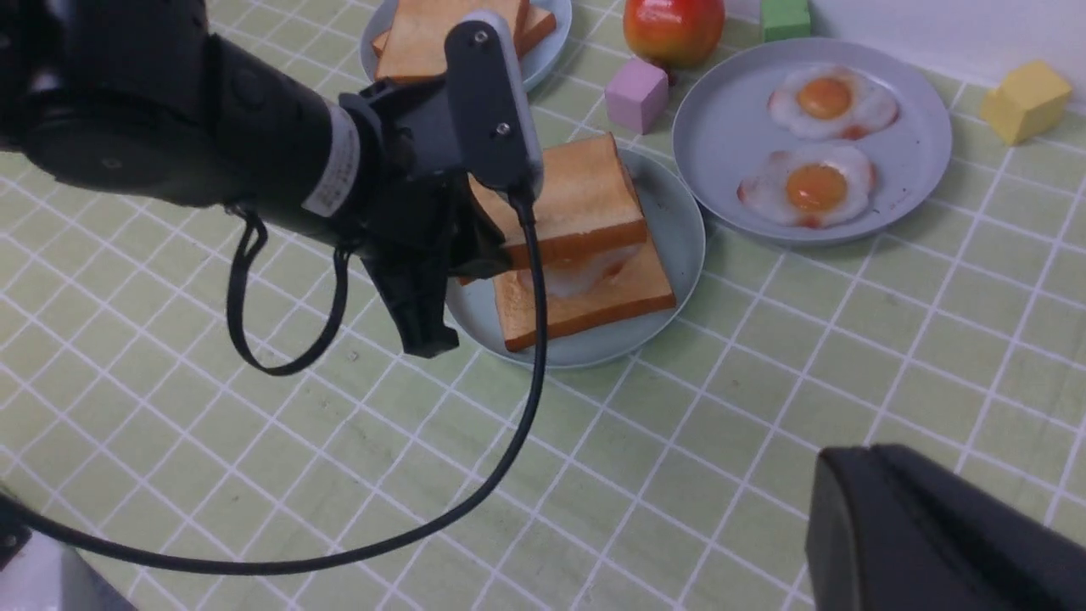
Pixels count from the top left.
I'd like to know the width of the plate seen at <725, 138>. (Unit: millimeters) 188 mm.
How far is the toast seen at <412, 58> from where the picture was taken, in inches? 26 in.
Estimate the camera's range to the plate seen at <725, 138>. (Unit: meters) 0.58 m.
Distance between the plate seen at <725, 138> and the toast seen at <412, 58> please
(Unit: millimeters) 274 mm.
